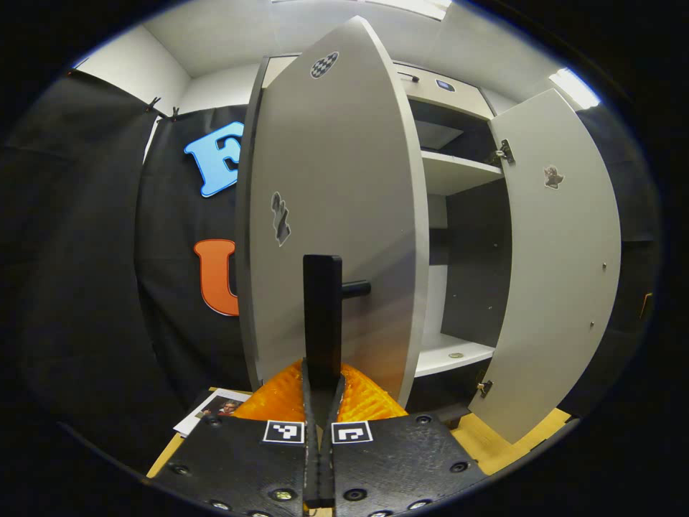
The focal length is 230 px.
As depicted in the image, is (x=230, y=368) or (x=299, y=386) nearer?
(x=299, y=386)

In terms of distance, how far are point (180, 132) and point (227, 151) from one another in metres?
0.238

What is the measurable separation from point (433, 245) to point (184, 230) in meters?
0.709

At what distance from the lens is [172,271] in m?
0.546

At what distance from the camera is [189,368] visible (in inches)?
21.36

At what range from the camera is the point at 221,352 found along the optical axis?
58.0 cm

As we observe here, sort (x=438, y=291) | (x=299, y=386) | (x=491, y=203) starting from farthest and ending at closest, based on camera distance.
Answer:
(x=438, y=291)
(x=491, y=203)
(x=299, y=386)

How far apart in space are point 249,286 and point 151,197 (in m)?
0.635

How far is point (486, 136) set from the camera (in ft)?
1.172

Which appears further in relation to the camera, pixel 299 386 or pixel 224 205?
pixel 224 205

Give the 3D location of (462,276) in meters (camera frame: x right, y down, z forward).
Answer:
(0.293, 0.047, 0.514)

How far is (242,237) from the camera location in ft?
0.763

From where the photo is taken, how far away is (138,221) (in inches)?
19.81

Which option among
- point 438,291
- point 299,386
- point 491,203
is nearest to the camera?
point 299,386

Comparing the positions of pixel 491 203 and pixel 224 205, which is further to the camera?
pixel 224 205

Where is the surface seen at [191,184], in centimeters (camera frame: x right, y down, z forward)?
(-46.4, -26.4, 56.2)

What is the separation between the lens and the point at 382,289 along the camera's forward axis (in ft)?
0.440

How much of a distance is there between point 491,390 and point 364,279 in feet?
1.198

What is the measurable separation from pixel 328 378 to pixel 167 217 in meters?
0.719

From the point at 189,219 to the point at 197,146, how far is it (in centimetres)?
28.8

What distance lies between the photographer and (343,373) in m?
0.115

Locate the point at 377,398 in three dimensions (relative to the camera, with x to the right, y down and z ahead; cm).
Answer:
(1.7, 7.3, 8.7)

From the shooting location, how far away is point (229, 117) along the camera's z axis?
58.6 centimetres
